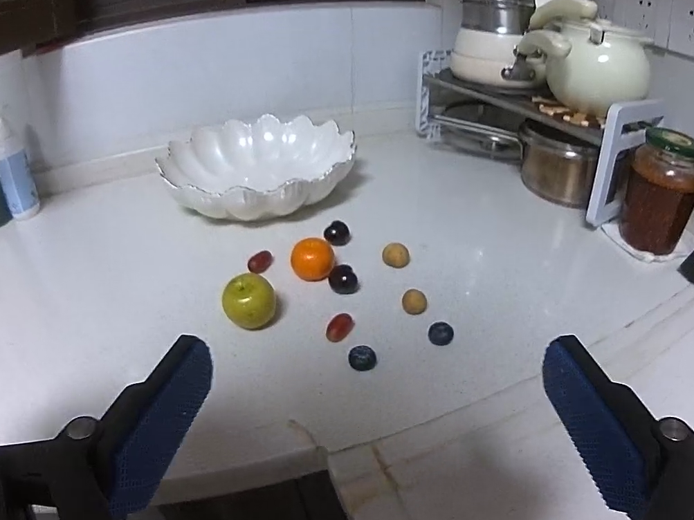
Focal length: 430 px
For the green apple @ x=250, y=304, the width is 5 centimetres.
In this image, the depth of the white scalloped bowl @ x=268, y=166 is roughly 65 centimetres.
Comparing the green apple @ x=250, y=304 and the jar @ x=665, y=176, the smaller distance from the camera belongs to the green apple.
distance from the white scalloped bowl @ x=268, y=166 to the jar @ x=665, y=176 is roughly 56 centimetres
